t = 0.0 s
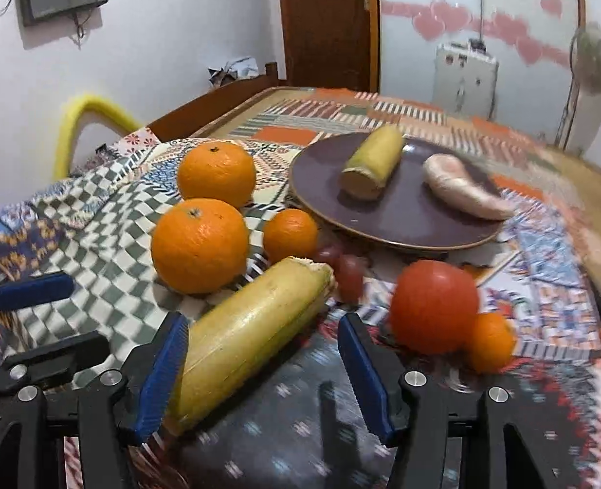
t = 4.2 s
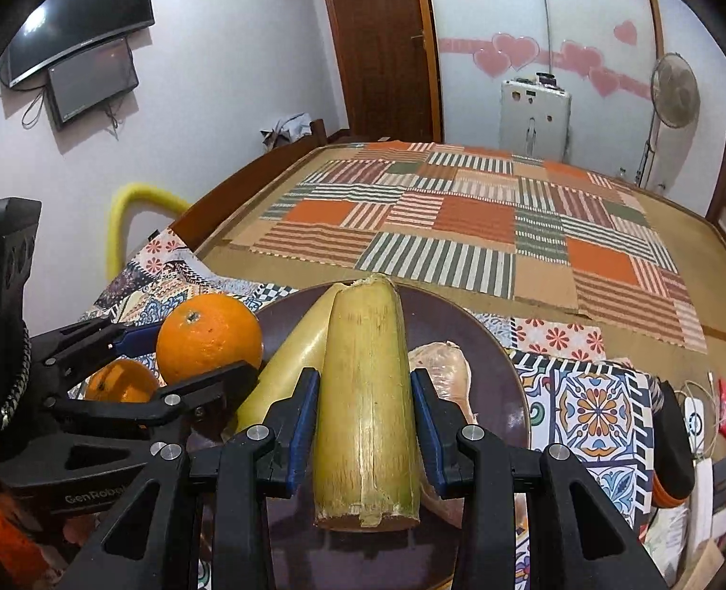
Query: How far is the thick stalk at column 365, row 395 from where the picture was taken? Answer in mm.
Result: 95 mm
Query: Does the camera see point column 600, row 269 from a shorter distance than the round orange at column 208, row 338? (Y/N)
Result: N
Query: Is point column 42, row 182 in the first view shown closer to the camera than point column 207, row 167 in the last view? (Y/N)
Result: Y
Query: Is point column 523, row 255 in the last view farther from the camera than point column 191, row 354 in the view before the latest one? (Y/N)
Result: Y
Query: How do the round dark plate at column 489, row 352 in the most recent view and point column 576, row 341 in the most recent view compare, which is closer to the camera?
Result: the round dark plate at column 489, row 352 in the most recent view
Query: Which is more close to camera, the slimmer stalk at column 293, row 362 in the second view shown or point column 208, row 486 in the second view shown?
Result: point column 208, row 486 in the second view shown
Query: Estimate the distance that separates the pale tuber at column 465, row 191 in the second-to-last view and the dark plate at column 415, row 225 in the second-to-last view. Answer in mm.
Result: 50 mm
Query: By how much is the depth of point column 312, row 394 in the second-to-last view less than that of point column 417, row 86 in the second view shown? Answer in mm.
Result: 1803 mm
